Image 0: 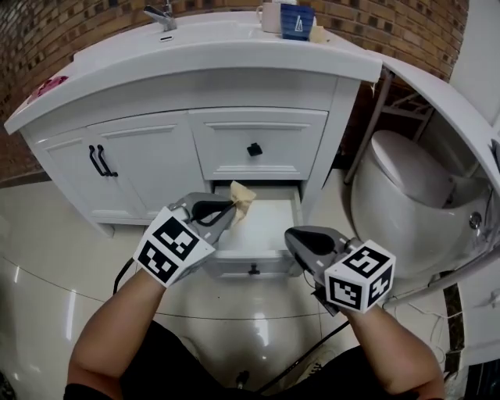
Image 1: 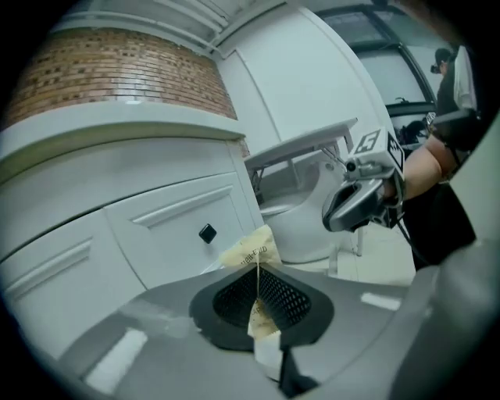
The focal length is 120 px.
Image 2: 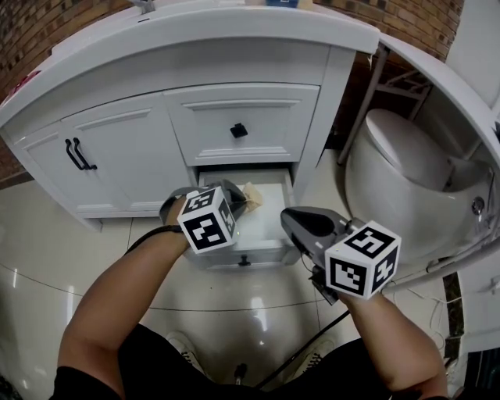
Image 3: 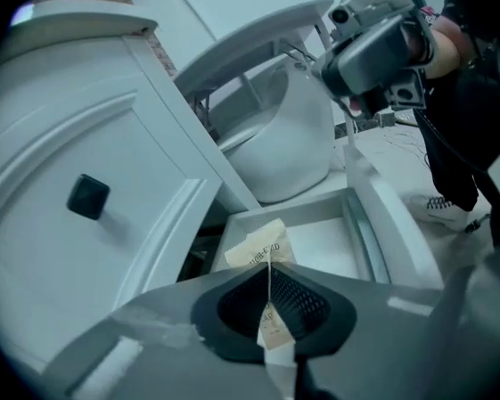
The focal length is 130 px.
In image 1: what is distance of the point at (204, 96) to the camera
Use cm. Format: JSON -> {"answer_cm": 76.3}
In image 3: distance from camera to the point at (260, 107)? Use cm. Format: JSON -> {"answer_cm": 82.4}
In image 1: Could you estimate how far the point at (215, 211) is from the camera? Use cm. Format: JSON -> {"answer_cm": 25.1}
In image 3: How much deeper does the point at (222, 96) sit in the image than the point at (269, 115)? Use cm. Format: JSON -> {"answer_cm": 30.1}
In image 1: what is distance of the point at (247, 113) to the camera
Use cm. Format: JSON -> {"answer_cm": 104.8}
